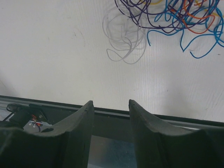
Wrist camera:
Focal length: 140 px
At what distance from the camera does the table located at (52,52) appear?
35.4 cm
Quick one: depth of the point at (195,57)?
25.6 cm
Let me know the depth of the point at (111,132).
50.0 cm
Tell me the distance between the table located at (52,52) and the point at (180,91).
33.1 cm
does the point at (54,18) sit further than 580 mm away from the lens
No
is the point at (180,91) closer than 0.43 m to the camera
Yes
